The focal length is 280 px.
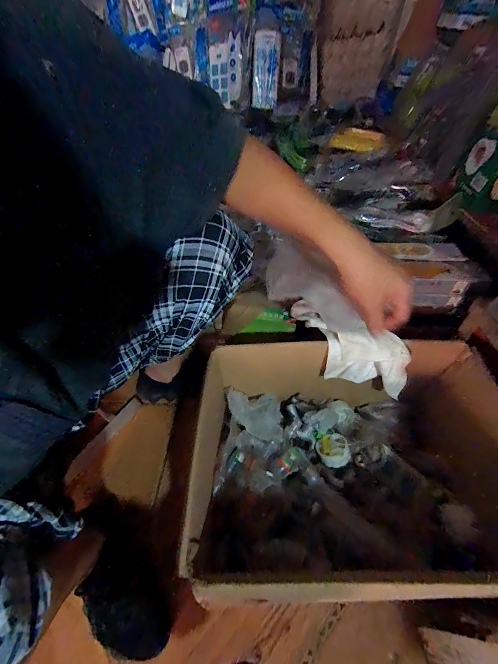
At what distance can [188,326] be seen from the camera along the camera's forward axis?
419 mm

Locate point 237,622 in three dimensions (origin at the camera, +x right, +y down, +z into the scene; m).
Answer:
(-0.020, 0.486, 0.464)

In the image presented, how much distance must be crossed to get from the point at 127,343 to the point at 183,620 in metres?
0.460

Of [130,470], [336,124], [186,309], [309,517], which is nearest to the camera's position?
[186,309]

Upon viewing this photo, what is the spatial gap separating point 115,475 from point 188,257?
51.5 centimetres

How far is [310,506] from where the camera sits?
0.451 m

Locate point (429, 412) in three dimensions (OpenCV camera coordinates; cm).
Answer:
(33.6, 15.0, 51.7)

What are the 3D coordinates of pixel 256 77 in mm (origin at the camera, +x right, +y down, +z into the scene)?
(30, -1021, 1112)

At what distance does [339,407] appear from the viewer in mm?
575

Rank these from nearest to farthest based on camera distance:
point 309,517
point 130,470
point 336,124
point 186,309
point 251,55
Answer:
point 186,309 → point 309,517 → point 130,470 → point 336,124 → point 251,55

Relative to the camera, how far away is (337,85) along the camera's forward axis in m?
1.019

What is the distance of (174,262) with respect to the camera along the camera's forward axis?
363 mm

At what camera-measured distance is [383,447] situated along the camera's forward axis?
522mm

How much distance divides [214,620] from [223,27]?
5.610ft

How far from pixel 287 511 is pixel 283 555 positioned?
5.7 cm

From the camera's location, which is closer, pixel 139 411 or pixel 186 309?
pixel 186 309

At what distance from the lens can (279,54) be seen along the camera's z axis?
108.0cm

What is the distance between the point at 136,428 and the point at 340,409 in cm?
46.6

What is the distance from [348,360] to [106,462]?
21.89 inches

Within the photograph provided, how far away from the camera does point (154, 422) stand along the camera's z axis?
66.2 centimetres

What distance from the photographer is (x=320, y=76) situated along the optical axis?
1.051 m

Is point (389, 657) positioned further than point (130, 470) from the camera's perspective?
No
